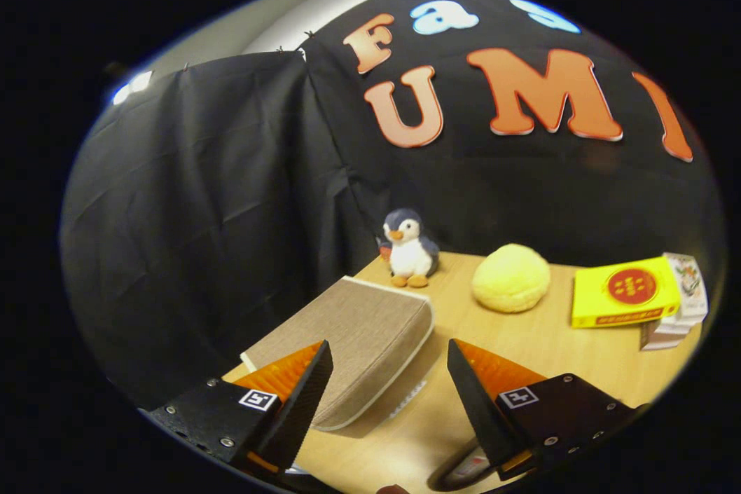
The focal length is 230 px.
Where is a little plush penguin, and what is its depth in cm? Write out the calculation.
Location: (409, 249)
Edge pixels: (391, 252), (434, 242)
Size in the image = sqrt((434 - 391)**2 + (252 - 242)**2) = 44 px
Real size ~ 12.8 cm
Distance from the camera = focal length * real size / size in the image = 230 * 12.8 / 44 = 66.9 cm
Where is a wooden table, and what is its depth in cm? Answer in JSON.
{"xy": [569, 354], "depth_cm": 29.0}
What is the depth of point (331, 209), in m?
1.040
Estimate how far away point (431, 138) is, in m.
0.697
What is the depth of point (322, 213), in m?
1.044
